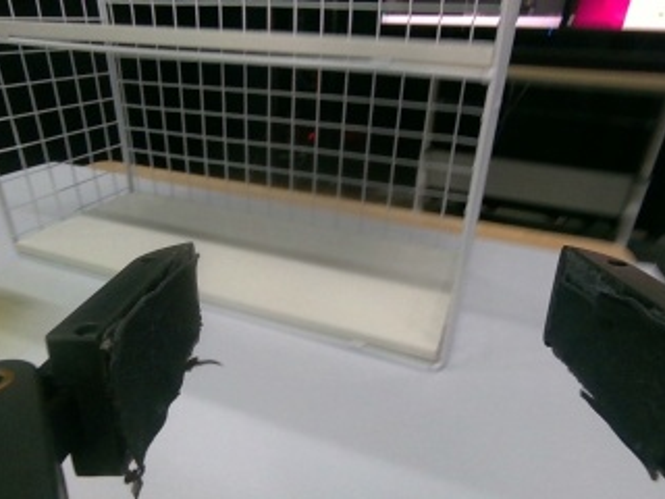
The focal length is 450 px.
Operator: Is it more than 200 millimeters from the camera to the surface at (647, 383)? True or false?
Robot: false
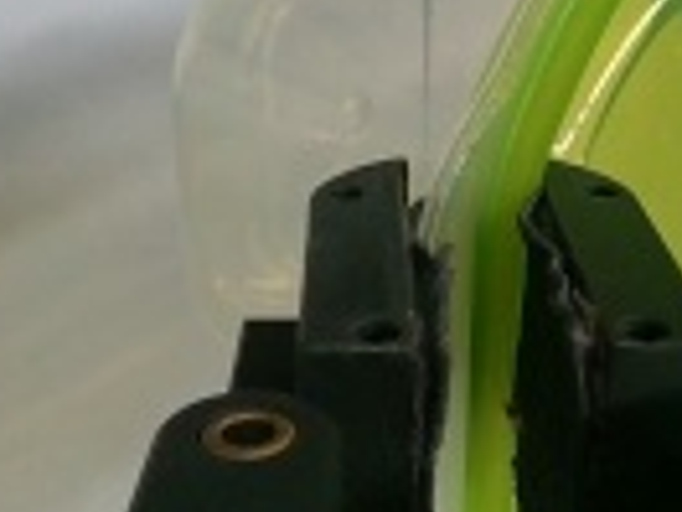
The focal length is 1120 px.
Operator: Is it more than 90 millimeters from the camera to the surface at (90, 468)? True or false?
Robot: true
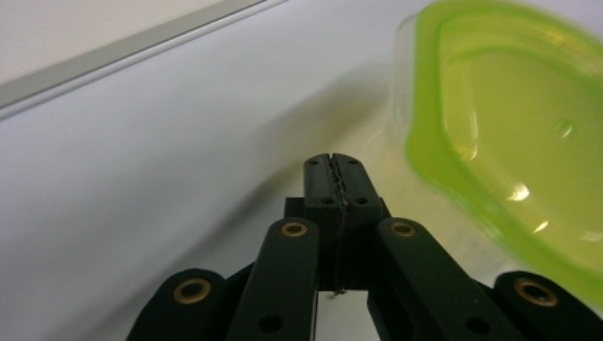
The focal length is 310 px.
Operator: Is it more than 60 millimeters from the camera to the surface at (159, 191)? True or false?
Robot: true
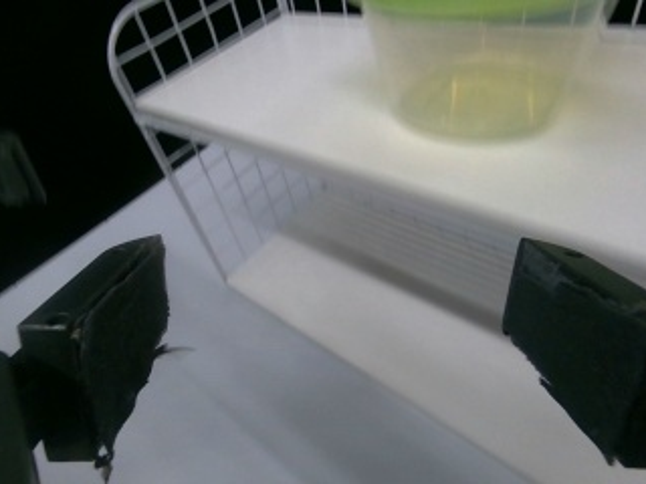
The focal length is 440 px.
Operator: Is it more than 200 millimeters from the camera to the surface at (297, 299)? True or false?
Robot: true
